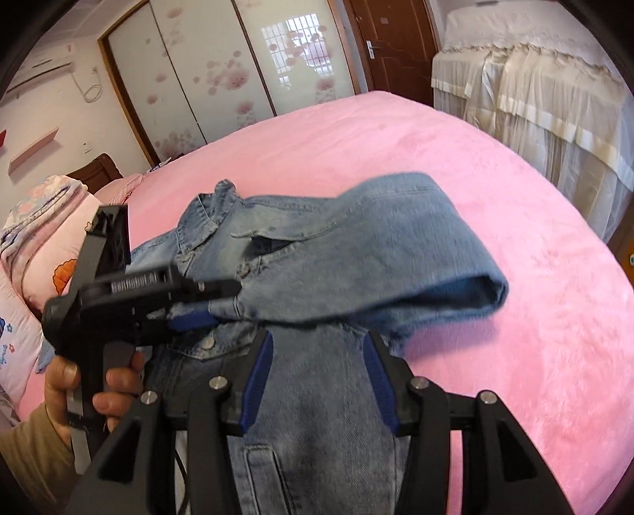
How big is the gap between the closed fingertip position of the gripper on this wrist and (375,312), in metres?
0.062

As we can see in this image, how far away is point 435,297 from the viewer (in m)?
0.160

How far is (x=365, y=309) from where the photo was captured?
0.174m

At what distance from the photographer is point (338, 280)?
20.1 centimetres

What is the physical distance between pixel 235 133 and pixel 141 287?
1.425 m

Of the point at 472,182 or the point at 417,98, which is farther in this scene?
the point at 417,98

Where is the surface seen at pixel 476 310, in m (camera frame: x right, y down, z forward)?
(0.114, 0.027, 0.146)

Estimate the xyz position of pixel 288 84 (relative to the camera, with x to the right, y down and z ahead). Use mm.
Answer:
(-240, -1569, 1557)

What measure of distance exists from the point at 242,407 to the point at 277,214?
0.320 m

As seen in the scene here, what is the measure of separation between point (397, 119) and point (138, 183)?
1.673 metres

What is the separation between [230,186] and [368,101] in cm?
87.0

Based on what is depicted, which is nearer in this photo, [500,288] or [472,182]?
[500,288]

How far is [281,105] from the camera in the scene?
170.4 cm

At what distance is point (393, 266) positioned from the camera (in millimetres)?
170

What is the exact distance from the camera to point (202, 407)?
61 mm

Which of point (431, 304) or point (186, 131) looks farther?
point (186, 131)

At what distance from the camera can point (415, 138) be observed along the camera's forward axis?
17.51 inches

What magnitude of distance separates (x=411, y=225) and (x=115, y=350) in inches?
10.53

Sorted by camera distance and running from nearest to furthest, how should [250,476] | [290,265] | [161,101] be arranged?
[250,476]
[290,265]
[161,101]

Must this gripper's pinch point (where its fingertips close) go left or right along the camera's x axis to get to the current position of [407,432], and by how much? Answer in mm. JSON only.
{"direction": "right", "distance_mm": 27}

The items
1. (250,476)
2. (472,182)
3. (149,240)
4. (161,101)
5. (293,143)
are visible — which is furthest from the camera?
(161,101)

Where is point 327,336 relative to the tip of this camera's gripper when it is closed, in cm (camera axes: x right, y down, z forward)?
(0.7, 1.5, 6.3)

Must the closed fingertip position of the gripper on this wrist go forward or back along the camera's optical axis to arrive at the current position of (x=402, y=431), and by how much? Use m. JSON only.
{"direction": "back", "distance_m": 0.068}

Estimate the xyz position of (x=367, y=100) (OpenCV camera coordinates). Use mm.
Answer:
(238, -823, 923)

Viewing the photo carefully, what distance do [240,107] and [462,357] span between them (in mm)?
2294

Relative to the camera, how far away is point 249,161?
2.074 ft

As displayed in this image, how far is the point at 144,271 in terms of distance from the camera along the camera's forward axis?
0.441 feet
